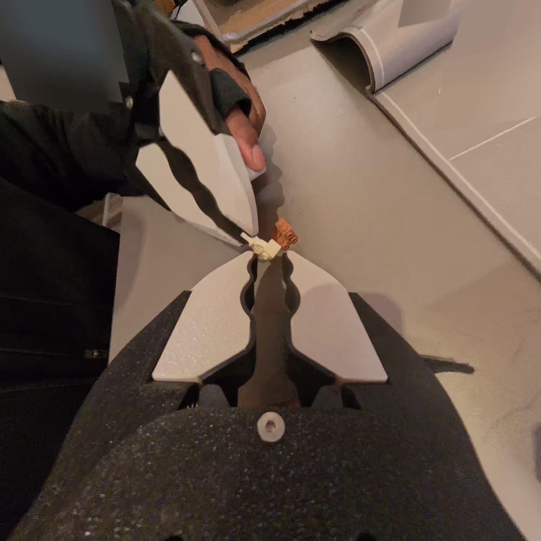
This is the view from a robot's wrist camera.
**Tell me the distance between the camera and the spot at column 236, row 446.**
roughly 4.7 centimetres

**ok so the spot at column 423, row 263 and the spot at column 317, row 381, which one is further away from the camera in this shot**
the spot at column 423, row 263

**depth from camera for the spot at column 406, row 469**
roughly 4.4 centimetres

**The spot at column 297, row 151 — depth?**
roughly 21.0 centimetres

**hey which is further back, the spot at column 437, row 232 or the spot at column 136, row 190**
the spot at column 136, row 190

